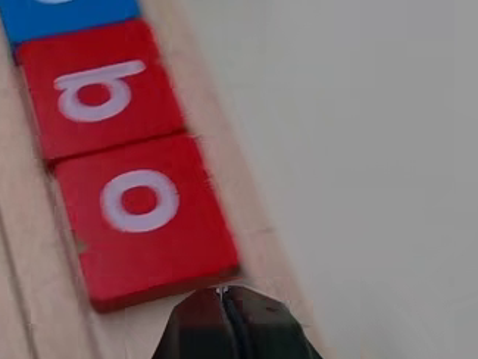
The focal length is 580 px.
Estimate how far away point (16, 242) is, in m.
0.114
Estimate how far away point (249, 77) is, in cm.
13.4
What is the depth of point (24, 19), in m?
0.129
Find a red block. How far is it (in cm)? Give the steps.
Position in the image: (144, 212)
Endpoints: (127, 148), (169, 295)
Size in pixels = √((169 − 127)² + (295 − 148)²) = 153 px
True size ≈ 3.2 cm
Distance from the camera = focal length × true size ÷ size in pixels = 580 × 3.2 ÷ 153 = 12.1 cm
